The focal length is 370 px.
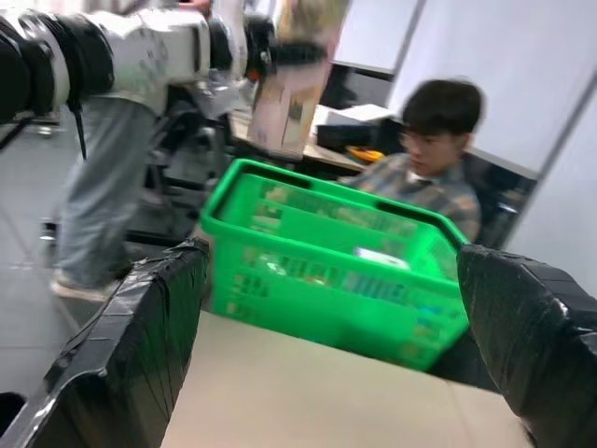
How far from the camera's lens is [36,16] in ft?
0.880

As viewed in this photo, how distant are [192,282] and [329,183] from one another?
641mm

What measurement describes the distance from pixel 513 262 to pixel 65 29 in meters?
0.338

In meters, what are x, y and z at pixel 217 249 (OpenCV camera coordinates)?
(-0.104, 0.033, 0.505)

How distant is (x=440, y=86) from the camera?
946mm

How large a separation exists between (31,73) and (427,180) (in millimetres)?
940

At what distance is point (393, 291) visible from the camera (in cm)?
49.8

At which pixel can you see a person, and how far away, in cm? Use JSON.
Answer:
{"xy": [435, 158], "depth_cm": 97.6}

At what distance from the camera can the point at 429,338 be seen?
1.692 ft

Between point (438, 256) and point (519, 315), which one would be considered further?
point (438, 256)

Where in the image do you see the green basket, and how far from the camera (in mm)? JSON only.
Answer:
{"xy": [326, 270], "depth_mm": 495}

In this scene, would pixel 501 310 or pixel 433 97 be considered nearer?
pixel 501 310

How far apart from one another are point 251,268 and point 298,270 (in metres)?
0.064

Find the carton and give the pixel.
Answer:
(293,79)

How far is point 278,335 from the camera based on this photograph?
502 mm

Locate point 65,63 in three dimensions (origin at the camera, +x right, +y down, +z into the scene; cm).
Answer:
(-17.5, -12.4, 28.0)

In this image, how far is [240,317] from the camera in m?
0.543

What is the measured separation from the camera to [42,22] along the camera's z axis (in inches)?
10.56

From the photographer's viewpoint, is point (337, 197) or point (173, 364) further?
point (337, 197)

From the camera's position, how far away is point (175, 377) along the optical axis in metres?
0.078
